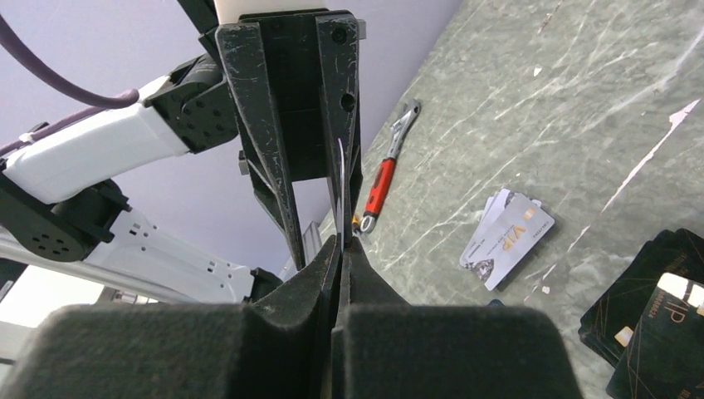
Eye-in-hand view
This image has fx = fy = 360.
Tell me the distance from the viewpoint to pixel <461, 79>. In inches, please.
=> 22 inches
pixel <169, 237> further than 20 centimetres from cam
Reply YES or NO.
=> YES
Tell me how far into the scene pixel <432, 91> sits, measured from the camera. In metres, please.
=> 0.62 metres
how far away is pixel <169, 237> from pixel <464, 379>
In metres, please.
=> 0.51 metres
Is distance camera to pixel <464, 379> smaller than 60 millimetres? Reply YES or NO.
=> YES
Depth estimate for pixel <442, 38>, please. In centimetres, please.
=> 68 centimetres
